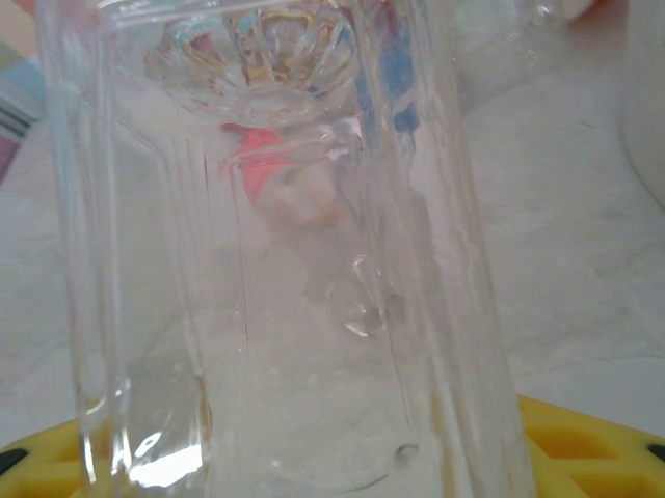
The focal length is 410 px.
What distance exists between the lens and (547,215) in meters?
0.232

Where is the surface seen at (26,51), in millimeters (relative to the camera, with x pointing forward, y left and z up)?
(562, 418, 277)

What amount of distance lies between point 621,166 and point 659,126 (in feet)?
0.094

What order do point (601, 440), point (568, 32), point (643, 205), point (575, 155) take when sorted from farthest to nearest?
point (568, 32)
point (575, 155)
point (643, 205)
point (601, 440)

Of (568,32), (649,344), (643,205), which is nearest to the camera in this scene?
(649,344)

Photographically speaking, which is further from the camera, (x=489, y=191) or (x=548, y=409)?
(x=489, y=191)

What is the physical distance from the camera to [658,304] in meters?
0.192

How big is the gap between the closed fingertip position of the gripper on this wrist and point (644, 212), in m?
0.207

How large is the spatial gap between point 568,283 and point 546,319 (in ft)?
0.073

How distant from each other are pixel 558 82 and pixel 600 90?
2.5 cm

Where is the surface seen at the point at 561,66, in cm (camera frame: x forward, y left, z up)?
(26.4, -15.3, 12.0)

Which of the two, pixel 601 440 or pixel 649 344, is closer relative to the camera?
pixel 601 440

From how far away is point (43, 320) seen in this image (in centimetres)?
43.2

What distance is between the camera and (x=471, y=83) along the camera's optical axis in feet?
0.959

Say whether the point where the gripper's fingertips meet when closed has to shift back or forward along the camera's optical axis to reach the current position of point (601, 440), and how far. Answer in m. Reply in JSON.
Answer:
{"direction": "back", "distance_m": 0.030}

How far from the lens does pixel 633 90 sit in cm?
23.6

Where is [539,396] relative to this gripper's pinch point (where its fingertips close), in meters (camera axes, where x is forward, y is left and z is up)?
(0.106, -0.103, -0.037)

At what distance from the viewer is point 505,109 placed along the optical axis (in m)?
0.271

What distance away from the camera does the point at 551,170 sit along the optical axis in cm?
24.1

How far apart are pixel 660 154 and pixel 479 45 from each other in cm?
14.9

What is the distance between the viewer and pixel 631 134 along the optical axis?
227mm

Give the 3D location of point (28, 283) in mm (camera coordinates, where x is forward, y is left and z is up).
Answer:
(476, 352, -39)

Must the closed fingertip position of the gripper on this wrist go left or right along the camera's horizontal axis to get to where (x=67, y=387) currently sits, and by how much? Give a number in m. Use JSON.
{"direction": "left", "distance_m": 0.240}

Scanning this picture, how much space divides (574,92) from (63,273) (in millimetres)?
502

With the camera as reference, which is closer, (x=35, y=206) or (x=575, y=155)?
(x=575, y=155)

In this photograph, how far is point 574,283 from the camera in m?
0.212
